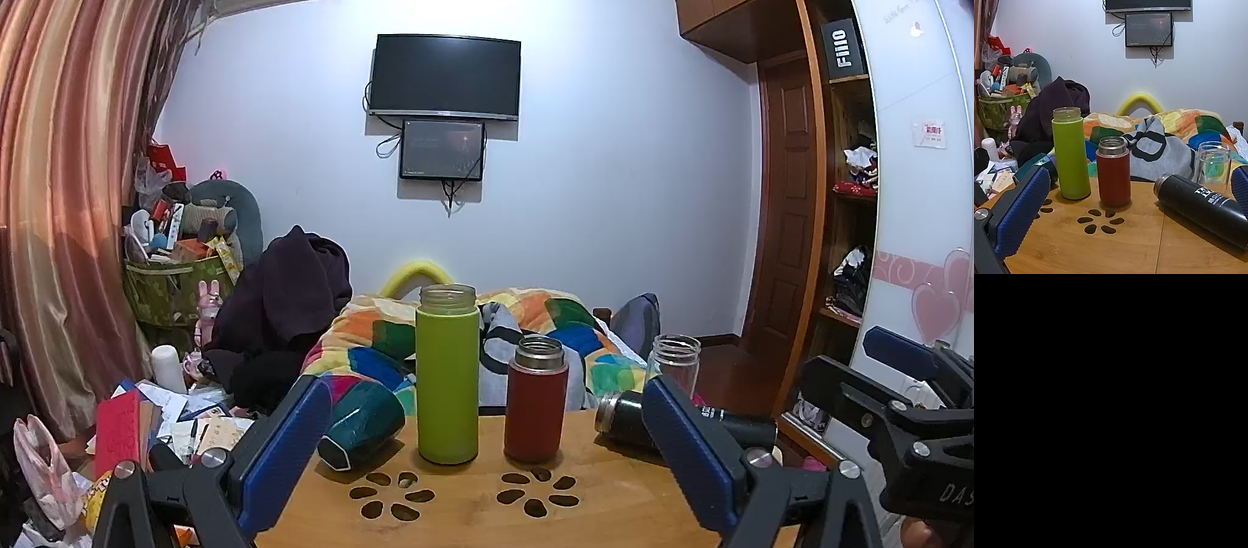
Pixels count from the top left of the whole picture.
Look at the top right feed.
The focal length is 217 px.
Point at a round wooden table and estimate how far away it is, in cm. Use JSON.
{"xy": [1136, 260], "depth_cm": 24.3}
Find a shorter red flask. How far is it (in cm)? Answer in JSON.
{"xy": [1112, 172], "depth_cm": 36.0}
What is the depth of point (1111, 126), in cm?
104.3
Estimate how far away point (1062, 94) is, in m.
1.109
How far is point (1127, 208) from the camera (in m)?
0.371
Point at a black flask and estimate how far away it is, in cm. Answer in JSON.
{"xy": [1204, 209], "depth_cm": 29.0}
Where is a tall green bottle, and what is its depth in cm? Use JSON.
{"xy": [1070, 153], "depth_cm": 38.0}
